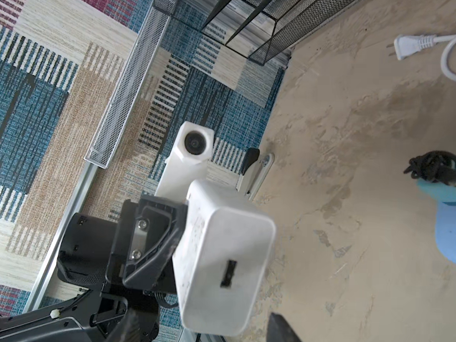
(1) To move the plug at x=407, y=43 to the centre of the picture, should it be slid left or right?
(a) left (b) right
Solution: a
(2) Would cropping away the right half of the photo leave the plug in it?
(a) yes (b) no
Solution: b
